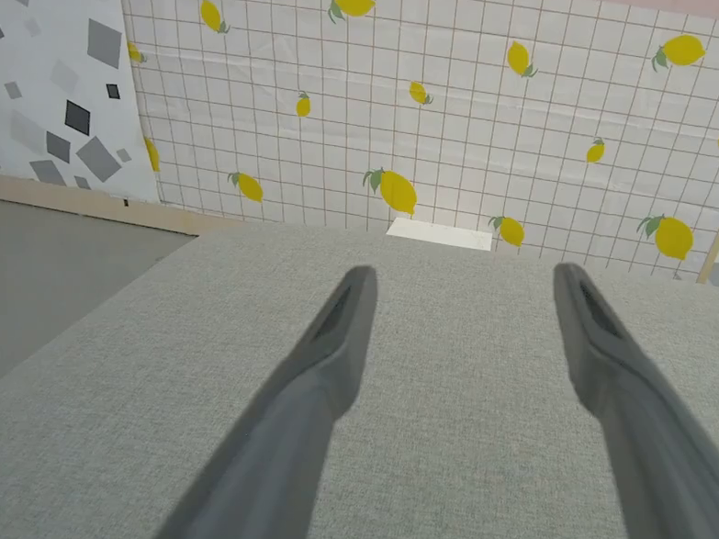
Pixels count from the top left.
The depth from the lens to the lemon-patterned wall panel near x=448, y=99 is 84.3cm.
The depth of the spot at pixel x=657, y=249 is 85.6cm.
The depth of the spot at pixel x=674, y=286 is 38.8cm.
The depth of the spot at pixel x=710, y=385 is 26.8cm.
